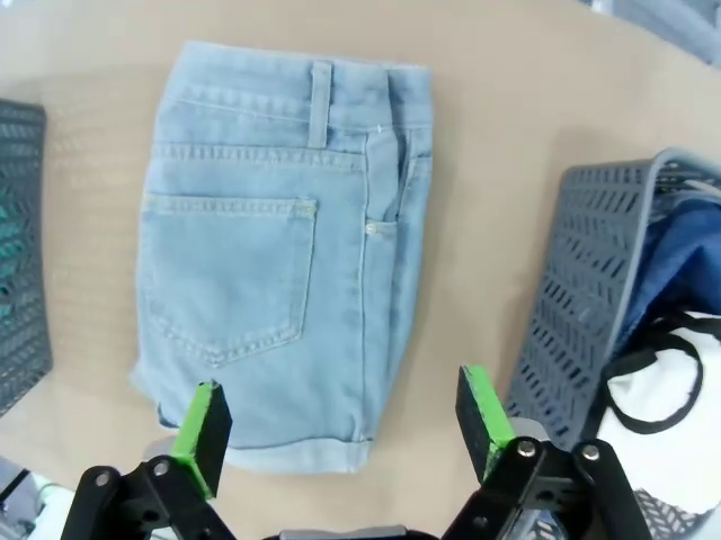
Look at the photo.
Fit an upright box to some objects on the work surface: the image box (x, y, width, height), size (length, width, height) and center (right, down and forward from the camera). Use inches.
1. folded light blue jeans: [132, 43, 301, 431]; [12.2, 8.1, 1.9]; [-2.5, 0.2, 11.4] in

